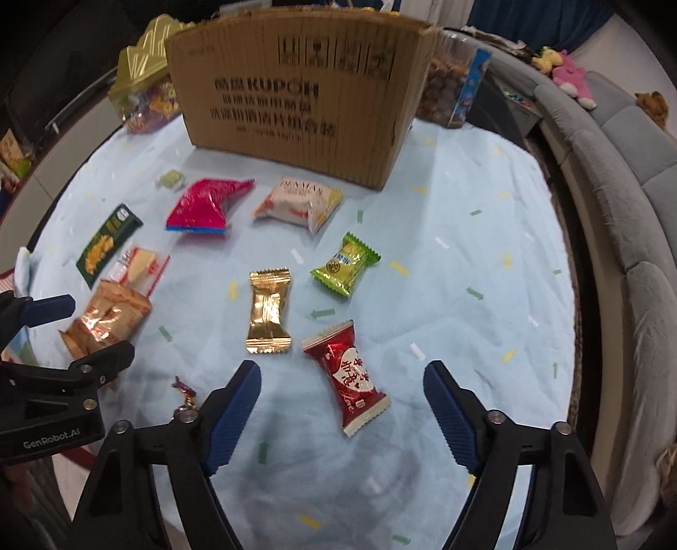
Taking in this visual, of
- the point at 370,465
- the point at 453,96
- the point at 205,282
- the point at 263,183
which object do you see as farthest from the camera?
the point at 453,96

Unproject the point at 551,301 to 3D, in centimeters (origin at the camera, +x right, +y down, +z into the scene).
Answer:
(20.1, 1.0, 19.1)

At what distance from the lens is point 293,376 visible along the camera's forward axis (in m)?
0.156

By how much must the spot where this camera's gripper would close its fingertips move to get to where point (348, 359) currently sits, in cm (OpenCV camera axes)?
(0.2, 0.3, 1.7)

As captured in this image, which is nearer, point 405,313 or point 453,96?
point 405,313

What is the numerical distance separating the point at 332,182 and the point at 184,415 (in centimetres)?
21.6

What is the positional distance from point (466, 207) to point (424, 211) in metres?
0.050

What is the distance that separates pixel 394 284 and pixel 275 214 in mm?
106

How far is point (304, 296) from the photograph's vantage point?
0.179 m

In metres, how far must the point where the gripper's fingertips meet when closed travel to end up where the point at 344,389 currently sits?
0.022

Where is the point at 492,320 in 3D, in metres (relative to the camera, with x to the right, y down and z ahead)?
(0.118, 0.023, 0.180)

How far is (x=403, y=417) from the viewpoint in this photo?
0.490 ft

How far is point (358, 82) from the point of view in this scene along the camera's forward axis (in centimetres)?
13.2

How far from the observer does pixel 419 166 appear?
24.7cm

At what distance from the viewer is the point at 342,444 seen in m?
0.141

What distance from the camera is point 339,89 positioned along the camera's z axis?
0.141 meters

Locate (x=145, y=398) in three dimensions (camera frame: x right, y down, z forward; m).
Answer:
(-0.143, 0.078, 0.137)

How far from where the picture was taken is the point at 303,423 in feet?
0.474

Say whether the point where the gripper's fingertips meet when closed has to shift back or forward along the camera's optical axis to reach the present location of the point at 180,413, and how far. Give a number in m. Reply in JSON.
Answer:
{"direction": "back", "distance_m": 0.062}

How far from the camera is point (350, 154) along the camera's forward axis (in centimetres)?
19.5

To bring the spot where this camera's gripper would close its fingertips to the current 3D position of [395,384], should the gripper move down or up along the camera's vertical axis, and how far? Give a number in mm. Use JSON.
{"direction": "down", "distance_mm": 24}

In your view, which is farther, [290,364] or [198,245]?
[198,245]

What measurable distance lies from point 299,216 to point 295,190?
2.1cm

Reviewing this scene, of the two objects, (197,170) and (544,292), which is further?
(197,170)

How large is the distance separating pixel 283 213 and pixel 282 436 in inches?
6.20

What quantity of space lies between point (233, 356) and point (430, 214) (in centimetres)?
19.8

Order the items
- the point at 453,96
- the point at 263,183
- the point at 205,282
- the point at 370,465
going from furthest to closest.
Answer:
the point at 453,96 → the point at 263,183 → the point at 205,282 → the point at 370,465
